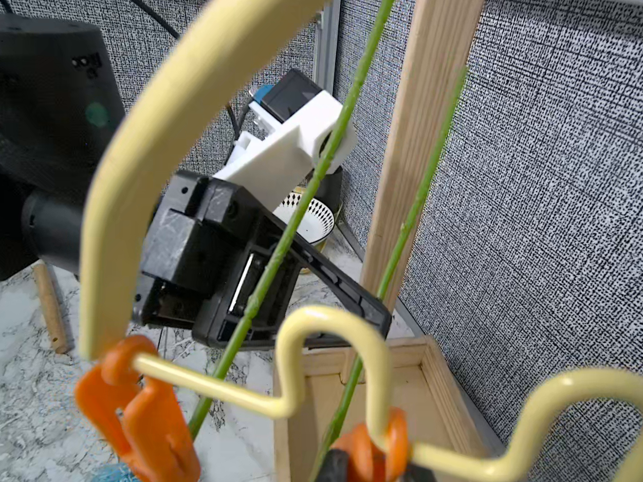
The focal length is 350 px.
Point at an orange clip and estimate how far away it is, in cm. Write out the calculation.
Pixel: (159, 452)
Endpoints: (115, 450), (176, 400)
Size in pixels = sqrt((176 - 115)^2 + (450 - 400)^2) = 79 px
Real size ≈ 2.4 cm
Depth = focal length * real size / size in pixels = 350 * 2.4 / 79 = 10.6 cm
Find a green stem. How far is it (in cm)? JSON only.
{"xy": [255, 302], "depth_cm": 15.6}
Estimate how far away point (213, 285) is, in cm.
15.6
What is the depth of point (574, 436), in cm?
39.6
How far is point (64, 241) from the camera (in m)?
0.171
